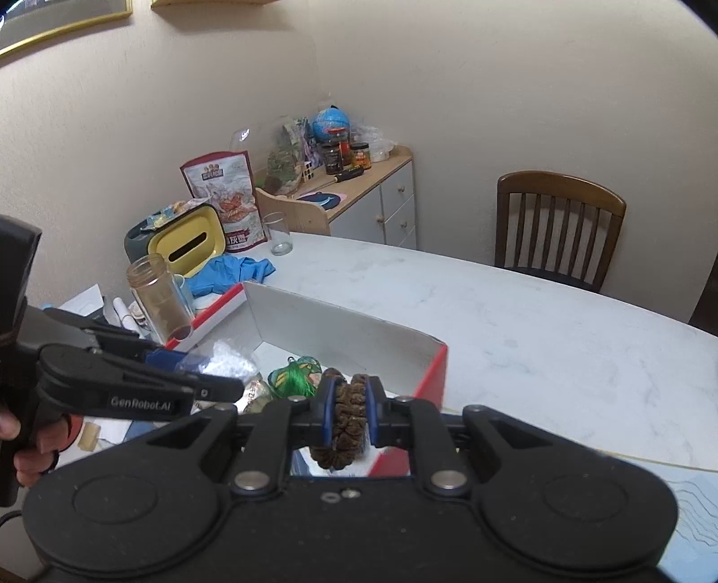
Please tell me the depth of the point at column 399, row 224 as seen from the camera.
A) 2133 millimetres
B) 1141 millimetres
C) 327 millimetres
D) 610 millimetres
B) 1141 millimetres
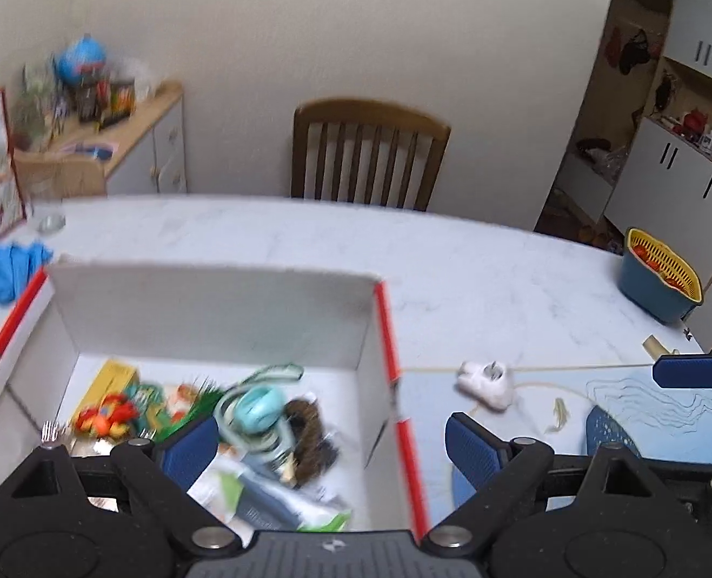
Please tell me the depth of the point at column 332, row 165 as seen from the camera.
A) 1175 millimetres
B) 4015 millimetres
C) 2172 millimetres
A) 1175 millimetres
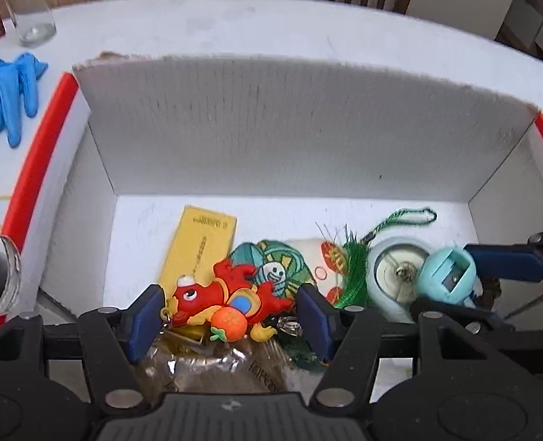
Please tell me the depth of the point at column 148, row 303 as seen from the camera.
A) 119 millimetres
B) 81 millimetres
A) 119 millimetres
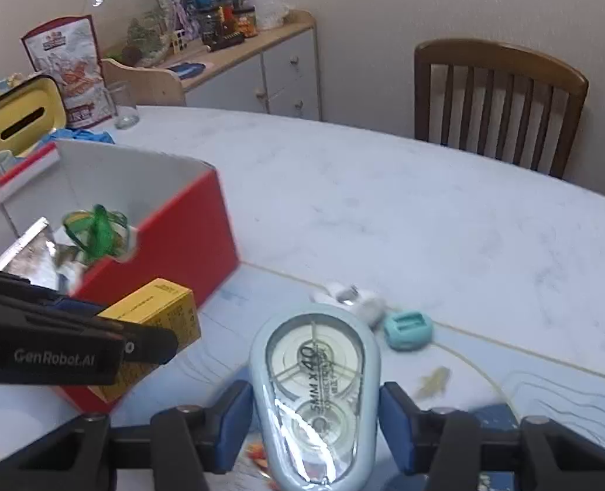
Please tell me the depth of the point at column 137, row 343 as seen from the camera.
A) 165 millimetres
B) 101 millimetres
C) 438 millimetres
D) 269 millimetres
A) 165 millimetres
